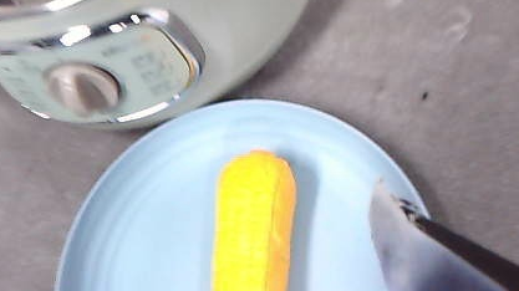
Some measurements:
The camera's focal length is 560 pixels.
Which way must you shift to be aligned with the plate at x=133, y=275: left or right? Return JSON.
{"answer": "left"}
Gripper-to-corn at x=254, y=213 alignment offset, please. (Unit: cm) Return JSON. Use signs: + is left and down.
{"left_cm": -3.7, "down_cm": 8.0}
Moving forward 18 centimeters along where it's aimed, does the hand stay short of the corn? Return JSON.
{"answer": false}
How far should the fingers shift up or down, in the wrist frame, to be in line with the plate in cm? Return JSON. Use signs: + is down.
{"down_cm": 13.9}
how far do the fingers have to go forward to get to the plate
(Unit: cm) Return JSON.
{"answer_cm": 15.0}
